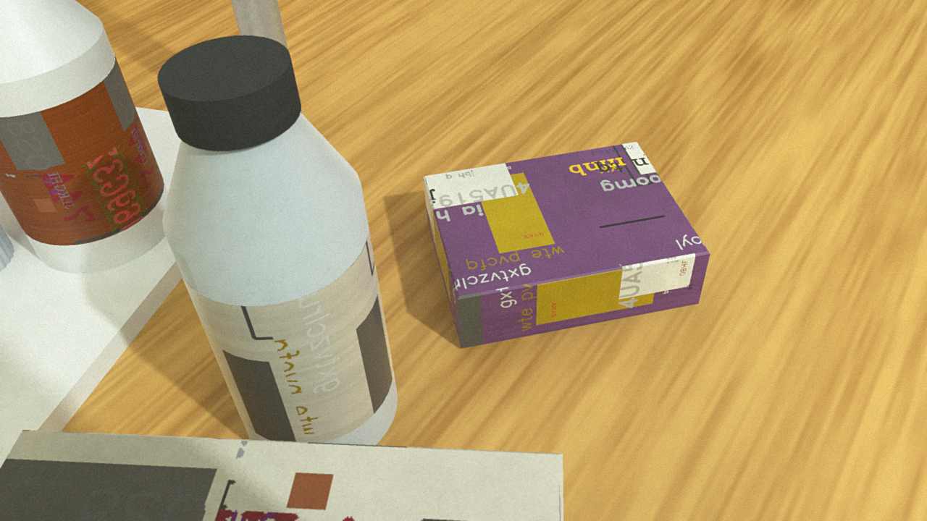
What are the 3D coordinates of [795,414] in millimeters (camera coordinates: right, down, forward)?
(109, 50, 253)

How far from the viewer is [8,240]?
314 millimetres

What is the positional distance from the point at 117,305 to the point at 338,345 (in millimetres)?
125

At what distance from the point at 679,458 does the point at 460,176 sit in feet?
0.448

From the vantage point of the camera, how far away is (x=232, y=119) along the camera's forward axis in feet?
0.555

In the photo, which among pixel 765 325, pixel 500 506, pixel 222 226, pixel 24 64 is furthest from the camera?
pixel 765 325

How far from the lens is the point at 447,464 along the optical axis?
16.4 cm

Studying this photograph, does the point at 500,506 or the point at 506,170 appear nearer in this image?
the point at 500,506

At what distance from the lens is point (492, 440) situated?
251 millimetres

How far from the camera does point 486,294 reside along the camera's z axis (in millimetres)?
263

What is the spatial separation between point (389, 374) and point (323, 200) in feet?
0.259

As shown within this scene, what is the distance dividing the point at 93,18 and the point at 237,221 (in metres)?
0.142

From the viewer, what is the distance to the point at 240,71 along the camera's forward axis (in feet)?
0.573

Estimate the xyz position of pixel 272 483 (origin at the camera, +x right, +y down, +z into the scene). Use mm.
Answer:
(-40, 47, 163)

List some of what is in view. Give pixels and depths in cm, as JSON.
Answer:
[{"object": "bottle", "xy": [275, 248], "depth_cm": 18.4}]

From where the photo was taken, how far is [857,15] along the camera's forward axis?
17.73 inches

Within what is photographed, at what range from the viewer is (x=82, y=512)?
0.160 metres
